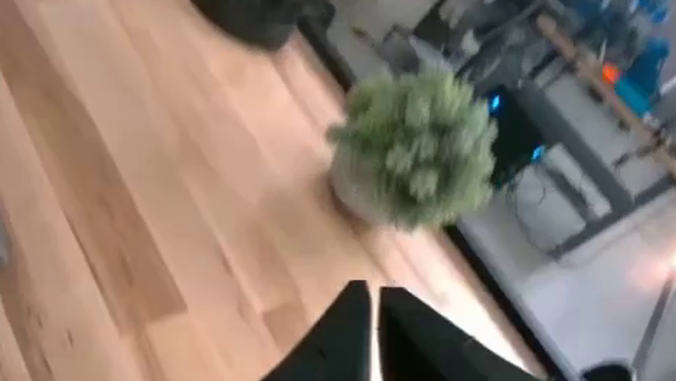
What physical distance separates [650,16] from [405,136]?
3.353m

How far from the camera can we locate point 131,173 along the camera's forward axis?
315 millimetres

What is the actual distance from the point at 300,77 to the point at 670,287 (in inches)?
162.13

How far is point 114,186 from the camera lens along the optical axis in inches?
11.84

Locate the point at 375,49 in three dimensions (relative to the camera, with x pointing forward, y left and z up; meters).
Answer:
(3.193, -0.251, 0.940)

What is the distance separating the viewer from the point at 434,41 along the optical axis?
3383 mm

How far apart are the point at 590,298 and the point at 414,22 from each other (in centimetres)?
223.6

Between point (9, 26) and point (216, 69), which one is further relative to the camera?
point (216, 69)

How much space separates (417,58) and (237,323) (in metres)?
3.105

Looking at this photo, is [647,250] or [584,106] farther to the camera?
[647,250]

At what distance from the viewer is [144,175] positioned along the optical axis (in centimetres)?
32.1

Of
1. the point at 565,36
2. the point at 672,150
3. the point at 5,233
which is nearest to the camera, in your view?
the point at 5,233

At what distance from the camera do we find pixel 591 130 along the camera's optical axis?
2922mm

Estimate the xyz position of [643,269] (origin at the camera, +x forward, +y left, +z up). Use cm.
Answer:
(348.8, -230.9, -59.5)

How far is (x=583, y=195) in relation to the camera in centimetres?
291.2

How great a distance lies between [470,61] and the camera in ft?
10.697

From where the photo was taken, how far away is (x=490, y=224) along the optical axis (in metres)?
2.609
